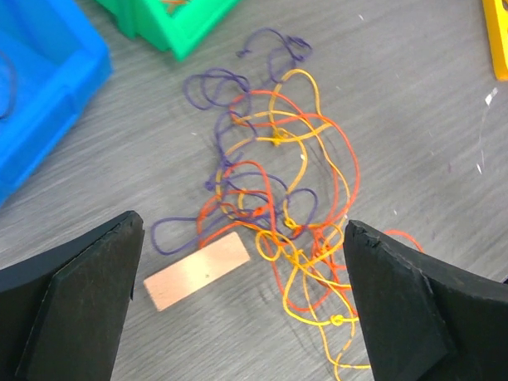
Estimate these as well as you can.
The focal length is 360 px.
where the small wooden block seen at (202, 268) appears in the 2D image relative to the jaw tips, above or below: below
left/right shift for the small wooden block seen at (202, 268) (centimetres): 3.1 to the left
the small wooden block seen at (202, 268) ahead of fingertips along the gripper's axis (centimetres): 3.7
